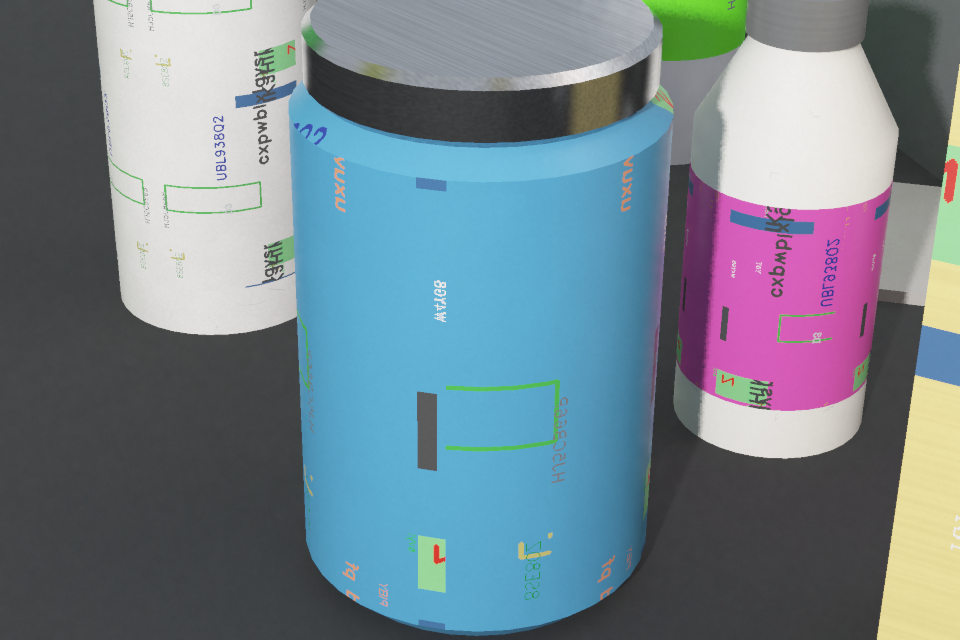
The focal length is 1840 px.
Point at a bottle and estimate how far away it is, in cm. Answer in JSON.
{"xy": [785, 235], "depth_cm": 46.5}
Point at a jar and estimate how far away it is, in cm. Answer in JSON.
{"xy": [478, 301], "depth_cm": 38.0}
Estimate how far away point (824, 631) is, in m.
0.432
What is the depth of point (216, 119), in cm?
52.0
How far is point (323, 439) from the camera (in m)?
0.418
